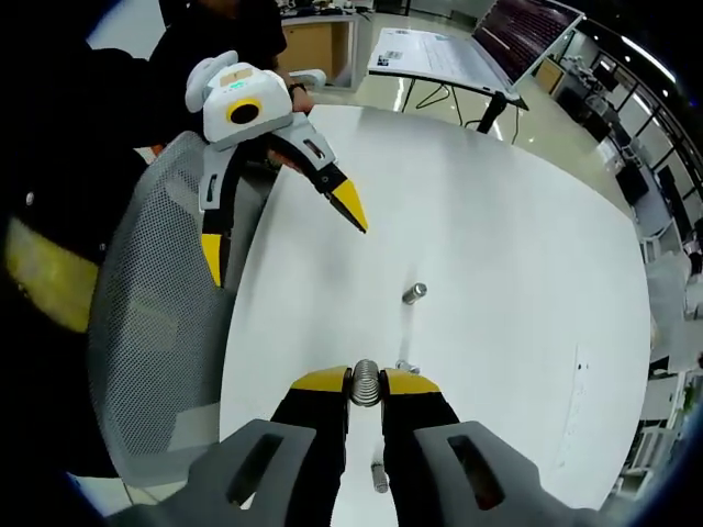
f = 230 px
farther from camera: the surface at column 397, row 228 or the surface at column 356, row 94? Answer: the surface at column 356, row 94
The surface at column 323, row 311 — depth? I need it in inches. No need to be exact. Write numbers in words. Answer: eleven inches
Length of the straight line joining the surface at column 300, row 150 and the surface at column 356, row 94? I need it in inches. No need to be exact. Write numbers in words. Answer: seventy-six inches
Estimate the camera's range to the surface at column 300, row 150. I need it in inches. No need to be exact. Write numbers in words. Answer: seven inches
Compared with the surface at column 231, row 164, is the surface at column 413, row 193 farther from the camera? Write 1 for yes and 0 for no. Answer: 1
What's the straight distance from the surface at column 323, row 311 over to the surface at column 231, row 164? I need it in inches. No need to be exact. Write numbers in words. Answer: eight inches
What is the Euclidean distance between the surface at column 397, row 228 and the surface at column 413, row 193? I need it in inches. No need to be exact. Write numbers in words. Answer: three inches
